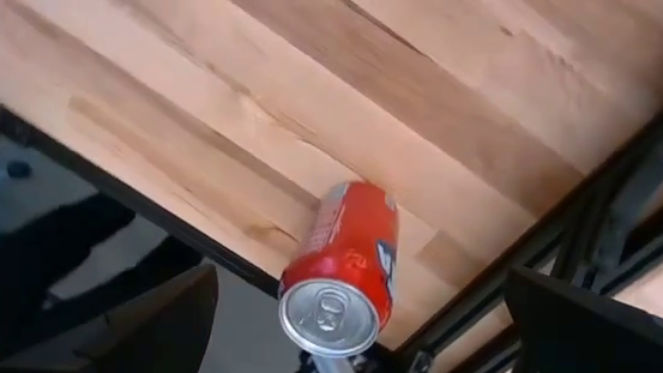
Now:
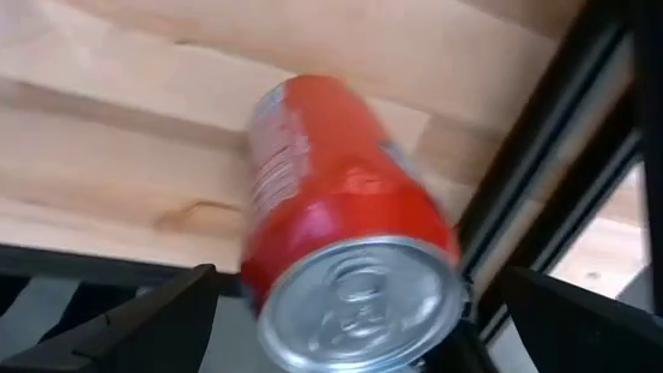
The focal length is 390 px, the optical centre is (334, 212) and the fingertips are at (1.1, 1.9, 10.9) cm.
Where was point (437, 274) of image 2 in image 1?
[370, 315]
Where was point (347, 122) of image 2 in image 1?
[367, 223]
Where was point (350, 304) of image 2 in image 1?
[325, 310]
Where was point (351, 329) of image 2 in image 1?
[321, 323]
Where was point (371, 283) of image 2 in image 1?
[338, 305]
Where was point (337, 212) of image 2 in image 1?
[336, 266]
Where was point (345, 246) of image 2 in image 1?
[333, 282]
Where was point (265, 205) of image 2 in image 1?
[308, 248]
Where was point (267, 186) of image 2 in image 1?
[313, 240]
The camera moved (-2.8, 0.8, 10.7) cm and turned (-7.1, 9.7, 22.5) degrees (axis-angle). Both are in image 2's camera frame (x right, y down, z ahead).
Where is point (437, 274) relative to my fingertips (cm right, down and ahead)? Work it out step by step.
Match in image 1: (370, 315)
Lens distortion: small
Corrected for the turn = (370, 315) rotated by (7.1, -9.7, -22.5) degrees = (332, 257)
Parallax in x = 332 − 437 = -105 px
Pixels from centre = 332 − 334 = -2 px
Depth = (focal length × move right − pixels from centre × move ahead) ÷ parallax = (390 × (-2.8) − (-2) × 10.7) ÷ (-105) = (-1092 − (-21.4)) ÷ (-105) = -1070.6 ÷ (-105) = 10.2 cm
Right of the camera = (x − centre x) × depth ÷ focal length = (437 − 334) × 10.2 ÷ 390 = 2.7 cm
Down from the camera = (y − centre y) × depth ÷ focal length = (274 − 212) × 10.2 ÷ 390 = 1.6 cm
From the fingertips = (right, down, depth) − fingertips = (2.7, 1.6, 10.2) − (1.1, 1.9, 10.9) = (1.6, -0.3, -0.7) cm
Would the fingertips close on that exact spot? yes
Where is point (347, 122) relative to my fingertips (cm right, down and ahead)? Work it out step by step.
Match in image 1: (367, 223)
Lens distortion: small
Corrected for the turn = (367, 223) rotated by (7.1, -9.7, -22.5) degrees = (295, 175)
Parallax in y = 175 − 122 = 53 px
Pixels from centre = 175 − 212 = -37 px
Depth = (focal length × move down − pixels from centre × move ahead) ÷ parallax = (390 × 0.8 − (-37) × 10.7) ÷ 53 = (312 − (-395.9)) ÷ 53 = 707.9 ÷ 53 = 13.4 cm
Right of the camera = (x − centre x) × depth ÷ focal length = (347 − 334) × 13.4 ÷ 390 = 0.4 cm
Down from the camera = (y − centre y) × depth ÷ focal length = (122 − 212) × 13.4 ÷ 390 = -3.1 cm
From the fingertips = (right, down, depth) − fingertips = (0.4, -3.1, 13.4) − (1.1, 1.9, 10.9) = (-0.7, -5.0, 2.5) cm
Would the fingertips close on that exact spot? no
